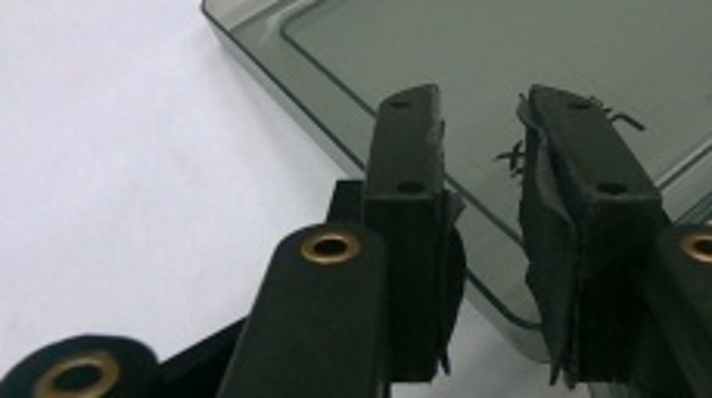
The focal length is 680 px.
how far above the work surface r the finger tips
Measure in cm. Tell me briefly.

To bring its tips level with the work surface, the hand must descend 2.9cm.

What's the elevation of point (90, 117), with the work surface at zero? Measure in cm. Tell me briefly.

Relative to the work surface, the height of point (90, 117) is 0.0cm.

